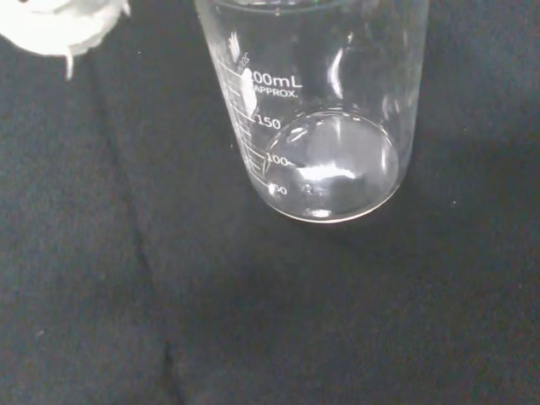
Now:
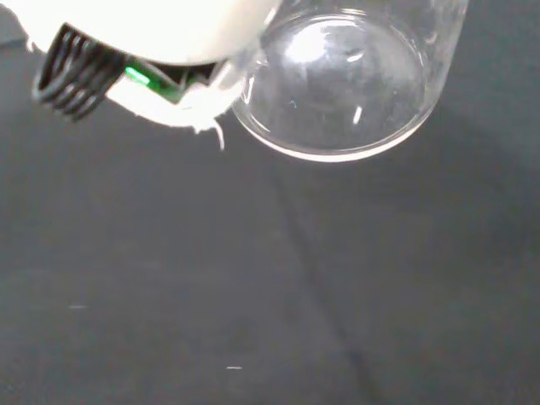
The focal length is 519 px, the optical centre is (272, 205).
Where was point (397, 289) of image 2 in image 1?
[206, 158]
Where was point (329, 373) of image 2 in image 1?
[110, 262]
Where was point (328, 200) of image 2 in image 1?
[138, 58]
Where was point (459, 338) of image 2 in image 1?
[268, 208]
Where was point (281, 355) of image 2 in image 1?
[55, 248]
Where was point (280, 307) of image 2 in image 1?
[61, 191]
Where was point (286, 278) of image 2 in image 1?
[73, 156]
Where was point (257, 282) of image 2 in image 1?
[37, 164]
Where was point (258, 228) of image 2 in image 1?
[47, 99]
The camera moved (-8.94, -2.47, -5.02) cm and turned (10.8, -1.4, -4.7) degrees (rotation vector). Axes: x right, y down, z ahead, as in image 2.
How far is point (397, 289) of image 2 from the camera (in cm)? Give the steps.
In image 1: (206, 158)
Lens distortion: small
Without the rotation = (206, 158) rotated by (-10.8, 1.4, 4.7) degrees = (219, 251)
Shift in x = 219 - 397 = -178 px
Pixels from centre = 219 - 272 = -53 px
Depth = (focal length · move right - pixels from centre · move ahead) / shift = (519 · (-8.94) - (-53) · (-5.02)) / (-178) = (-4639.86 - 266.06) / (-178) = -4905.92 / (-178) = 27.6 cm
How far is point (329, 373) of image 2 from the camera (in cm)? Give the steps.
In image 1: (110, 262)
Lens distortion: small
Without the rotation = (110, 262) rotated by (-10.8, 1.4, 4.7) degrees = (110, 350)
Shift in x = 110 - 329 = -219 px
Pixels from centre = 110 - 272 = -162 px
Depth = (focal length · move right - pixels from centre · move ahead) / shift = (519 · (-8.94) - (-162) · (-5.02)) / (-219) = (-4639.86 - 813.24) / (-219) = -5453.1 / (-219) = 24.9 cm
